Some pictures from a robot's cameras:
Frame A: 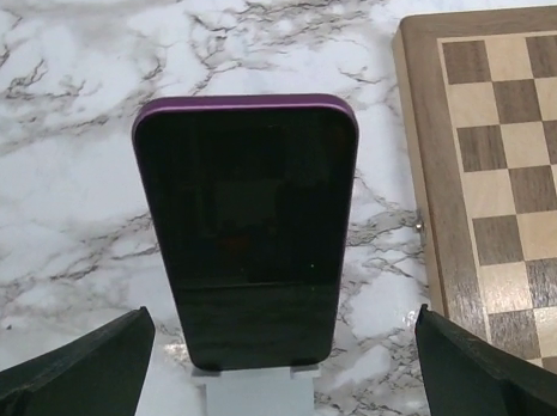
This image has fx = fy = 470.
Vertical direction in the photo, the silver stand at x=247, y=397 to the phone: up.
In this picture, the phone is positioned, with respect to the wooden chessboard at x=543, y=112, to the left.
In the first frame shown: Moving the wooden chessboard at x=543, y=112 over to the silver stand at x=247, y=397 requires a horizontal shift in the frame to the left.
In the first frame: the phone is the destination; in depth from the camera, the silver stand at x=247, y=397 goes closer
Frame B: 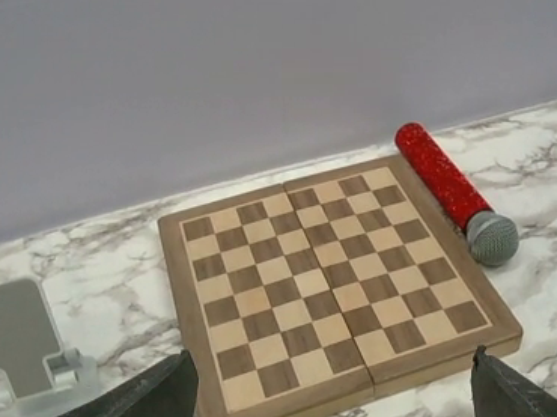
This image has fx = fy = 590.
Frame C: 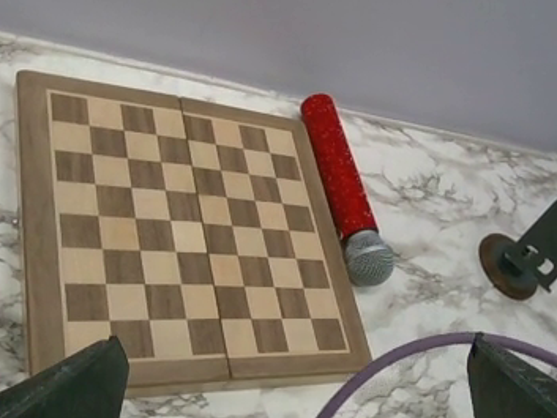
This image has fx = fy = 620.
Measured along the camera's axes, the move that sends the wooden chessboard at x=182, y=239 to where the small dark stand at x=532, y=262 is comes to 36 centimetres to the right, 1 centimetre down and 20 centimetres forward.
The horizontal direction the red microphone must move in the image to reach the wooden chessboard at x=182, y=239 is left.
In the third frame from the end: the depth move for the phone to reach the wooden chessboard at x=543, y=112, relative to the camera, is farther
